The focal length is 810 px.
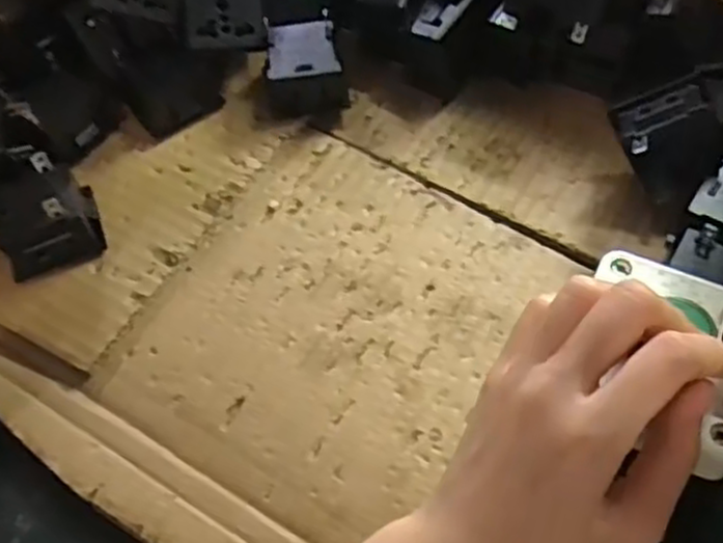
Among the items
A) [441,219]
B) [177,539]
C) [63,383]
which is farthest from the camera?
[441,219]

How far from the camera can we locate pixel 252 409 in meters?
0.34

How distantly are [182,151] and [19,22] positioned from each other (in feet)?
0.32

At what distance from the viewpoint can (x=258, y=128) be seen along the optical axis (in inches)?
16.10

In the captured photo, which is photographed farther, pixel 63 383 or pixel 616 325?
pixel 63 383

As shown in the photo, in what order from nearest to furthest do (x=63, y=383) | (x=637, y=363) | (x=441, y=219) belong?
(x=637, y=363), (x=63, y=383), (x=441, y=219)

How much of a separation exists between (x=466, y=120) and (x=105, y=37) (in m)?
0.19

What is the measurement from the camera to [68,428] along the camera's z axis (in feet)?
1.10

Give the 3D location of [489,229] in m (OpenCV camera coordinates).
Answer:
(0.060, -0.020, 0.377)

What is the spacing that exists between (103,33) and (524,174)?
222 millimetres

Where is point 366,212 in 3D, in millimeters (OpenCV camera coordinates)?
(3, -28, 385)

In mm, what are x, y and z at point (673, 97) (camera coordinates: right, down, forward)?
(140, -78, 357)

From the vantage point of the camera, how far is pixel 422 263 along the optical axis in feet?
1.21

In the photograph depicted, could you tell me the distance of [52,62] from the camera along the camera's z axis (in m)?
0.40

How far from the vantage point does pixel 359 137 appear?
0.41m

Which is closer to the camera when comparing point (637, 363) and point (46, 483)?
point (637, 363)

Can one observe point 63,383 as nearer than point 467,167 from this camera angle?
Yes

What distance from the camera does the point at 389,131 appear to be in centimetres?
40.8

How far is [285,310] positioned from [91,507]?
4.35 inches

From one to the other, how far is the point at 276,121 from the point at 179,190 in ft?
0.20

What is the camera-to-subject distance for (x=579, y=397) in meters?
0.24

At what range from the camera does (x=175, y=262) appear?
0.37 meters

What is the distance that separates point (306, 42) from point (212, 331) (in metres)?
0.15
